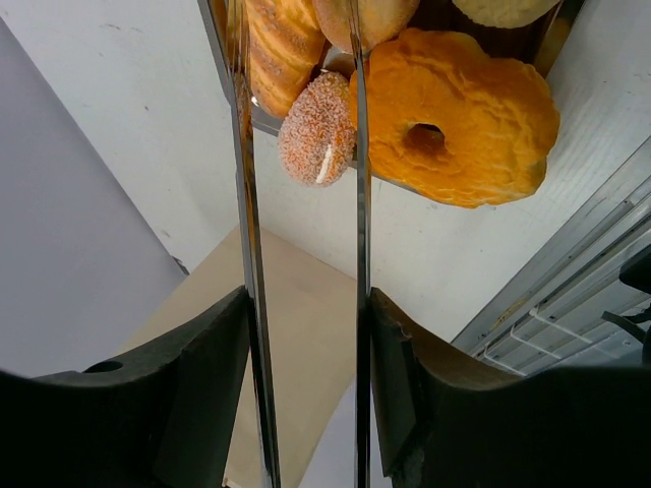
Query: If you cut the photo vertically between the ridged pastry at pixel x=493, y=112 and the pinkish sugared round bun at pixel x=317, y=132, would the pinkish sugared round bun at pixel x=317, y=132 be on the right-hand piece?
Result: no
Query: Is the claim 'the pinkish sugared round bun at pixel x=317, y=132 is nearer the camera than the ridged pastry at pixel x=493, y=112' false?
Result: yes
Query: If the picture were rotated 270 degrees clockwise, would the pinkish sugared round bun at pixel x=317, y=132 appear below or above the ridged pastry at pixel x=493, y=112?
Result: below
